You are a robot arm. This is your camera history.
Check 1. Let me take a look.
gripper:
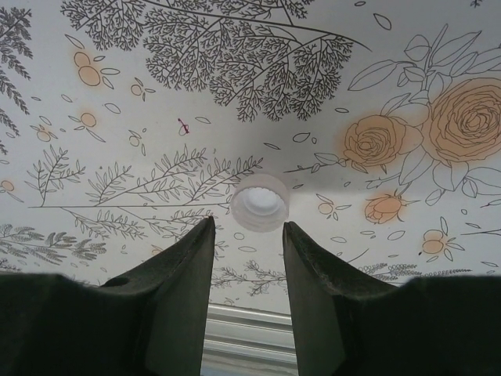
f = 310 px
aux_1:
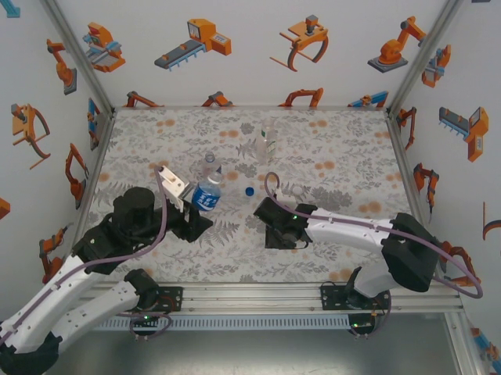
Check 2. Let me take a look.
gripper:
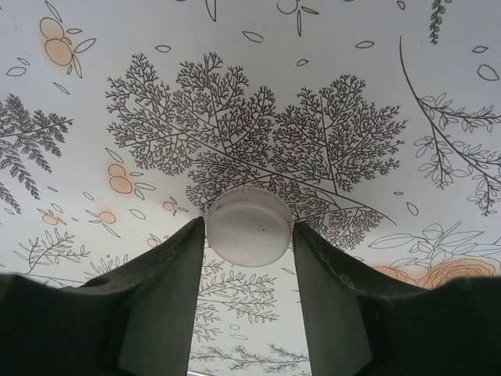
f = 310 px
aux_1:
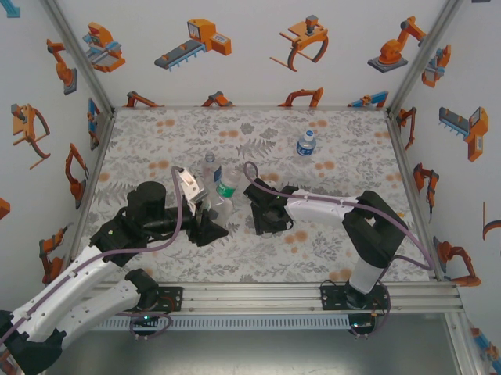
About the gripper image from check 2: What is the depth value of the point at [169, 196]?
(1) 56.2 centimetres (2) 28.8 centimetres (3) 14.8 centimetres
(3) 14.8 centimetres
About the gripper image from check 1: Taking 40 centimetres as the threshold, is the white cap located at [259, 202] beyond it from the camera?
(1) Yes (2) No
(2) No
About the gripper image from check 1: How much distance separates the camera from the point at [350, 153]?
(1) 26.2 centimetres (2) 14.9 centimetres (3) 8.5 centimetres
(2) 14.9 centimetres
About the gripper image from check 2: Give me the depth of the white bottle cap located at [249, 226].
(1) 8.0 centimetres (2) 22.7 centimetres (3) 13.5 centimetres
(3) 13.5 centimetres
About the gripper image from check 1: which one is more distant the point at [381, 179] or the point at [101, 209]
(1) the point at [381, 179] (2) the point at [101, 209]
(2) the point at [101, 209]
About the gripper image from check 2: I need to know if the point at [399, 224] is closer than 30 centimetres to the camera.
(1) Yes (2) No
(1) Yes
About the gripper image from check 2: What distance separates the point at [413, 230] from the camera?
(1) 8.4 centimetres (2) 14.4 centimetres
(2) 14.4 centimetres
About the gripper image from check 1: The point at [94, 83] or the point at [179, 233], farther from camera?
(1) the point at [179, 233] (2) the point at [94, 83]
(1) the point at [179, 233]
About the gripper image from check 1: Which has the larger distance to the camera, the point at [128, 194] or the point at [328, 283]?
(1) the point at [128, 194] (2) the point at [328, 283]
(1) the point at [128, 194]
